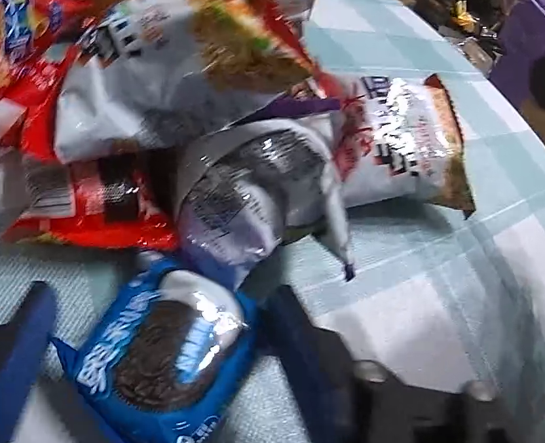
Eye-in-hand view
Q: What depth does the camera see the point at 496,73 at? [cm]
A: roughly 123.4 cm
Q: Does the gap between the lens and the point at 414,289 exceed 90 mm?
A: yes
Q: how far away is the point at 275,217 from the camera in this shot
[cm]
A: roughly 14.9 cm
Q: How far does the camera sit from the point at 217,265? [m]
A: roughly 0.148 m
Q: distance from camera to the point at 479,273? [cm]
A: roughly 24.8 cm
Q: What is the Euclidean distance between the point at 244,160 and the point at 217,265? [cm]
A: roughly 3.9 cm
